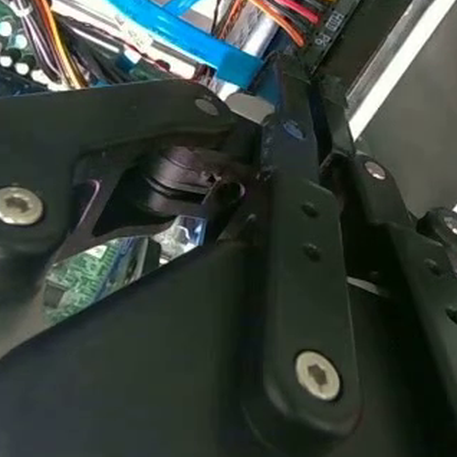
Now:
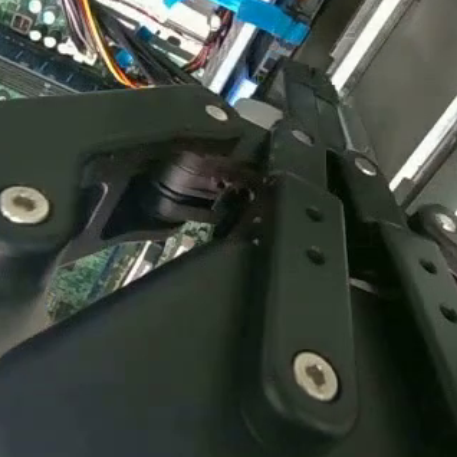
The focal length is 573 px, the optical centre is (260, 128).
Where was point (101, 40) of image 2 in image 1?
[73, 71]
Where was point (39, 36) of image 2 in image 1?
[10, 62]
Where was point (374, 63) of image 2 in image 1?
hidden
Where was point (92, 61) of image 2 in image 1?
[69, 90]
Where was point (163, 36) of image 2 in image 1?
[150, 59]
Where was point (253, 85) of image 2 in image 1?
hidden
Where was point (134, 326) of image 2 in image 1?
on the gripper
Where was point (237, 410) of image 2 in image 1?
on the gripper
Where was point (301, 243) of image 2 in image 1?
on the gripper
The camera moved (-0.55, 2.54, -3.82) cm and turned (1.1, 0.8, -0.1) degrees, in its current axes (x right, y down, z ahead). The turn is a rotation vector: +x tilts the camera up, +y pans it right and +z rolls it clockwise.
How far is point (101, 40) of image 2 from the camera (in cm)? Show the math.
Match in image 1: (73, 71)
Lens distortion: small
With the camera's turn undone = (73, 71) rotated by (-1.1, -0.8, 0.1) degrees = (65, 82)
Disparity in y = 82 − 40 = 42 px
Pixels from centre = 82 − 128 = -46 px
Depth = (focal length × move down − pixels from centre × move ahead) ÷ disparity = (573 × 2.54 − (-46) × (-3.82)) ÷ 42 = (1455.42 − 175.72) ÷ 42 = 1279.7 ÷ 42 = 30.5 cm
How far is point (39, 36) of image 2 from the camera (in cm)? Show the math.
Match in image 1: (10, 62)
Lens distortion: small
With the camera's turn undone = (10, 62) rotated by (-1.1, -0.8, 0.1) degrees = (1, 72)
Disparity in x = 1 − 39 = -38 px
Pixels from centre = 1 − 260 = -259 px
Depth = (focal length × move right − pixels from centre × move ahead) ÷ disparity = (573 × (-0.55) − (-259) × (-3.82)) ÷ (-38) = (-315.15 − 989.38) ÷ (-38) = -1304.53 ÷ (-38) = 34.3 cm
